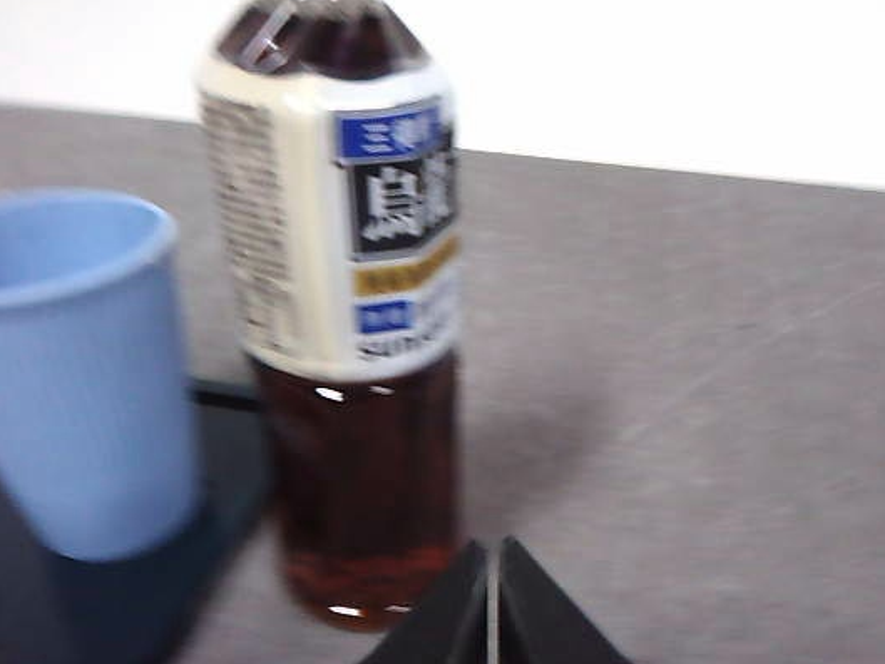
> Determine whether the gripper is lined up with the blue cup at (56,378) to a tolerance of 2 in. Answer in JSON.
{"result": false}
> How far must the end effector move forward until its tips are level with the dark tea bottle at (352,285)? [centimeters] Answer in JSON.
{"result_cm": 8.7}
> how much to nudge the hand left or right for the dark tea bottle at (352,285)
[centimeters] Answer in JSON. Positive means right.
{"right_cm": -3.6}
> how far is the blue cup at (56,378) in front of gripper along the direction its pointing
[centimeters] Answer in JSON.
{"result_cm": 10.0}
